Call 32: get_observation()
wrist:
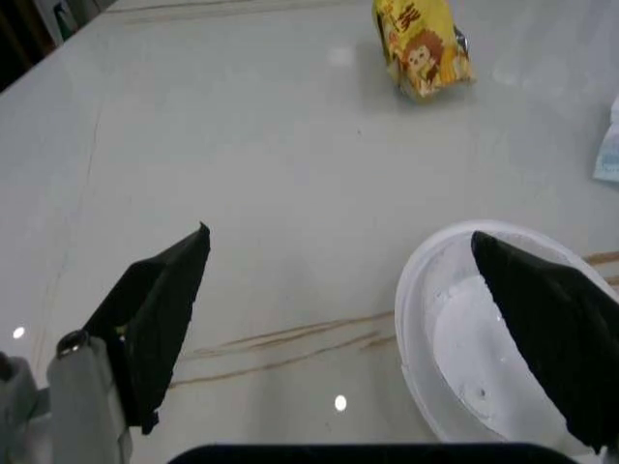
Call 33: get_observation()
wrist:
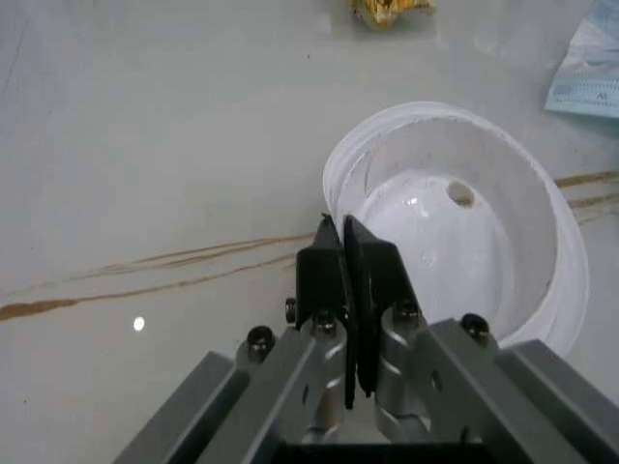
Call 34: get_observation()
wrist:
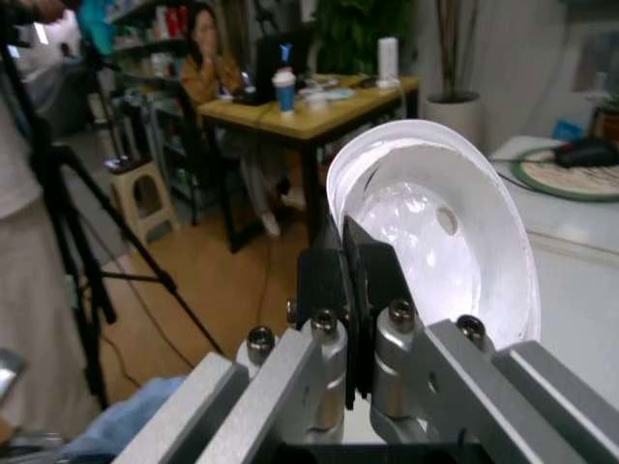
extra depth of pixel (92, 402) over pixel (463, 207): 65.5 centimeters
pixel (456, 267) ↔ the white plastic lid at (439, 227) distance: 1.8 centimeters
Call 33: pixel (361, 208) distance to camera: 16.2 centimeters
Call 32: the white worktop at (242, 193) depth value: 21.1 centimeters
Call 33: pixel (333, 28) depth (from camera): 21.6 centimeters
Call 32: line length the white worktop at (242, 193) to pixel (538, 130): 21.0 centimeters
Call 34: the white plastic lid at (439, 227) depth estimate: 16.9 centimeters
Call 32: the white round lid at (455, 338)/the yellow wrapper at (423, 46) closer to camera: the white round lid
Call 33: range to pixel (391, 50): 20.2 centimeters
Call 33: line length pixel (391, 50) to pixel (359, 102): 4.8 centimeters
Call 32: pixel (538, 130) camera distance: 21.7 centimeters
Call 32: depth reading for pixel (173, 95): 28.6 centimeters
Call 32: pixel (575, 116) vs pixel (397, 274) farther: pixel (575, 116)
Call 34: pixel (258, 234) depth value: 219.5 centimeters
